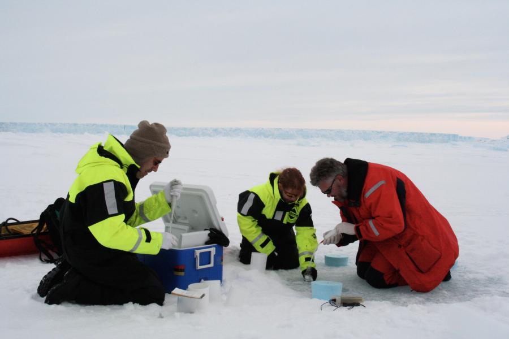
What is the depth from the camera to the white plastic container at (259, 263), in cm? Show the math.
Edges: (262, 253), (259, 271)
Real size across the view ≈ 15.0 cm
Size in pixels = √((262 - 259)² + (271 - 253)²) = 18 px
Focal length ≈ 470 px
Depth = focal length × real size / size in pixels = 470 × 15.0 / 18 = 391.7 cm
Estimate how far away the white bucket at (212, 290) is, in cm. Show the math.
Edges: (211, 280), (211, 301)
Real size across the view ≈ 13.6 cm
Size in pixels = 301 - 280 = 21 px
Depth = focal length × real size / size in pixels = 470 × 13.6 / 21 = 304.4 cm
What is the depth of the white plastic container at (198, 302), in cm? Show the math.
Edges: (198, 282), (198, 311)
Real size across the view ≈ 17.2 cm
Size in pixels = 311 - 282 = 29 px
Depth = focal length × real size / size in pixels = 470 × 17.2 / 29 = 278.8 cm
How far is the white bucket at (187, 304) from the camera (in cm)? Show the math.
Edges: (176, 303), (200, 303)
Real size across the view ≈ 13.5 cm
Size in pixels = 200 - 176 = 24 px
Depth = focal length × real size / size in pixels = 470 × 13.5 / 24 = 264.4 cm
